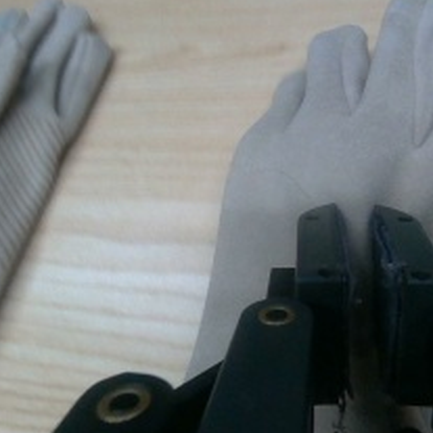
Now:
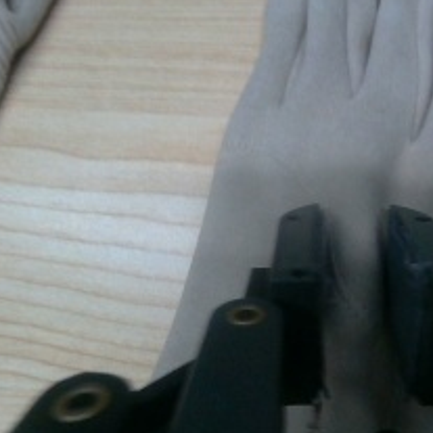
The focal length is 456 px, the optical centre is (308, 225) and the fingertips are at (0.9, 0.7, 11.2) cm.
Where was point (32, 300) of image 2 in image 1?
[84, 368]
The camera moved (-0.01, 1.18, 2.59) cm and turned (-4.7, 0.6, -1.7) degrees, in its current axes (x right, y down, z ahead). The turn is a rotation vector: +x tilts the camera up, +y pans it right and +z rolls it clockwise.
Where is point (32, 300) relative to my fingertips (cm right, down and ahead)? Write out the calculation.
Same point in image 1: (84, 368)
Lens distortion: small
With the camera's turn undone = (84, 368) rotated by (4.7, -0.6, 1.7) degrees = (79, 322)
Parallax in x = 79 - 32 = 47 px
Pixels from centre = 79 - 308 = -229 px
Depth = (focal length * move right - pixels from centre * move ahead) / parallax = (456 * (-0.01) - (-229) * 2.59) / 47 = (-4.56 - (-593.11)) / 47 = 588.55 / 47 = 12.5 cm
Right of the camera = (x - centre x) * depth / focal length = (32 - 308) * 12.5 / 456 = -7.6 cm
Down from the camera = (y - centre y) * depth / focal length = (300 - 225) * 12.5 / 456 = 2.1 cm
Offset = (right, down, depth) - fingertips = (-7.6, 2.1, 12.5) - (0.9, 0.7, 11.2) = (-8.5, 1.4, 1.3) cm
Would closing now pinch that exact spot? no
